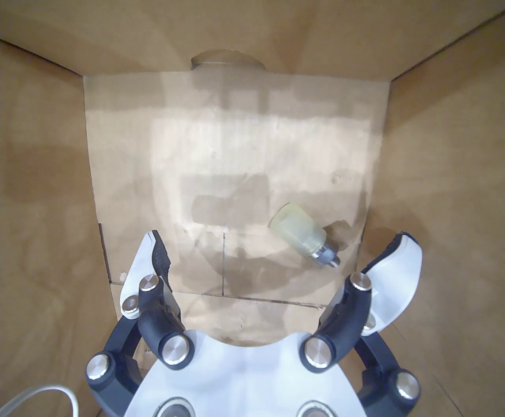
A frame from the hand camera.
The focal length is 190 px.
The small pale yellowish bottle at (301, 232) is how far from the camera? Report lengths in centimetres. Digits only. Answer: 14.3
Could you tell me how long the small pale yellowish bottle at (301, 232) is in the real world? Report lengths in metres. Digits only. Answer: 0.062
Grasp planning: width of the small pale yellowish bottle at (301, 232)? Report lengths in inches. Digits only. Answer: 1.0
